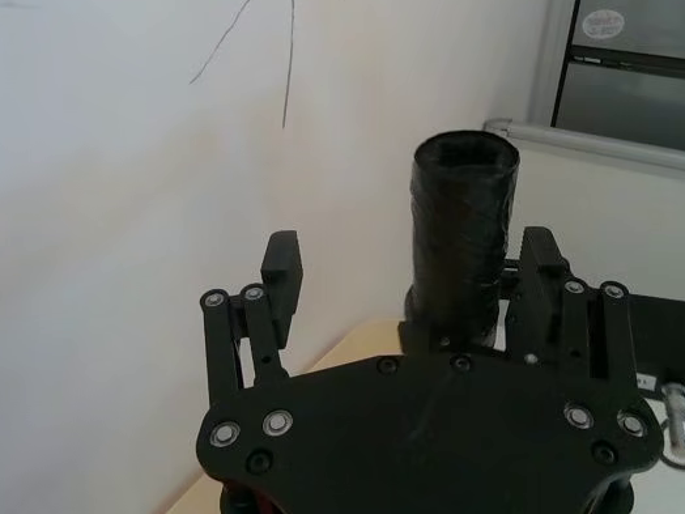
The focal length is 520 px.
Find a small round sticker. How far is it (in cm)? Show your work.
Pixel: (601, 24)
Endpoints: (582, 24), (624, 24)
Apparent span = 624 − 582 = 42 px
Real span ≈ 7.5 cm
Distance = focal length × real span / apparent span = 520 × 7.5 / 42 = 92.9 cm
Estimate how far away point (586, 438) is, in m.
0.108
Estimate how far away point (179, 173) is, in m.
0.271
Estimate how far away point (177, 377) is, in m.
0.317
